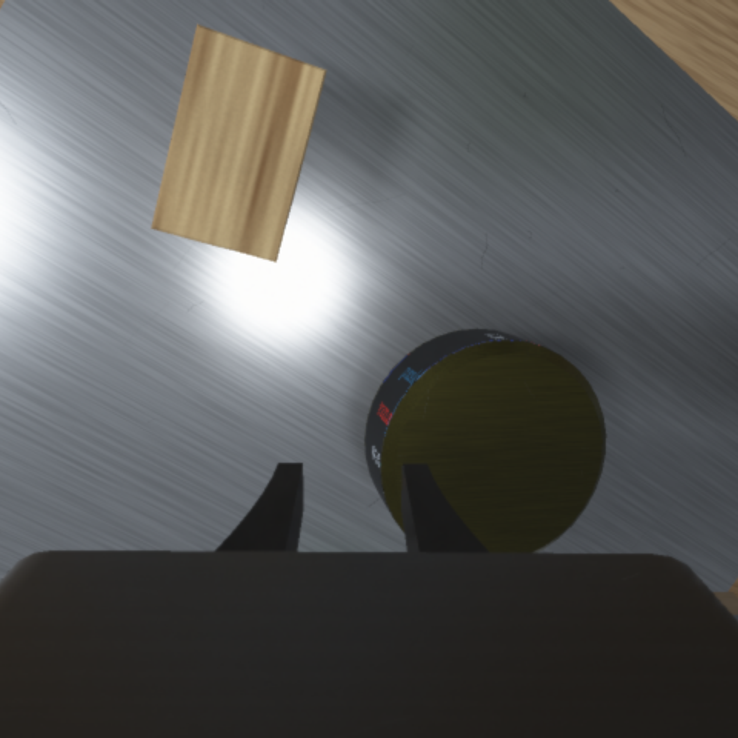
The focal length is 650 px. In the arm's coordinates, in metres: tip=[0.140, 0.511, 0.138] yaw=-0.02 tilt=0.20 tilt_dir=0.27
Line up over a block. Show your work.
Block: pixel (237, 145)
Going straight down, the gripper lands at: (300, 383)
Offset right in the picture ≈ -0.023 m
Offset up in the picture ≈ 0.079 m
Picture right, in the arm's axes = (cos(yaw), sin(yaw)) = (cos(-0.02), sin(-0.02)) = (1.000, -0.020)
Picture up, in the arm's axes = (-sin(yaw), cos(yaw)) = (0.020, 1.000)
Move = offset right · picture right + offset up · picture up = -0.023 · (1.000, -0.020) + 0.079 · (0.020, 1.000) = (-0.021, 0.079) m
New position = tip + move = (0.140, 0.511) + (-0.021, 0.079) = (0.119, 0.590) m
Length of the move = √((-0.021)² + 0.079²) = 0.082 m
Already lined up (within 0.02 m)? 0.082 ≥ 0.02, so no
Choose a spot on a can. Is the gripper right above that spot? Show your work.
Can: pixel (491, 435)
Going straight down, the gripper lands at: (300, 383)
Offset right in the picture ≈ 0.061 m
Offset up in the picture ≈ -0.013 m
Picture right, in the arm's axes = (cos(yaw), sin(yaw)) = (cos(-0.02), sin(-0.02)) = (1.000, -0.020)
Picture up, in the arm's axes = (-sin(yaw), cos(yaw)) = (0.020, 1.000)
Move = offset right · picture right + offset up · picture up = 0.061 · (1.000, -0.020) + (-0.013) · (0.020, 1.000) = (0.061, -0.014) m
New position = tip + move = (0.140, 0.511) + (0.061, -0.014) = (0.201, 0.497) m
Length of the move = √(0.061² + (-0.014)²) = 0.063 m
Lined up (within 0.02 m)? 0.063 ≥ 0.02, so no
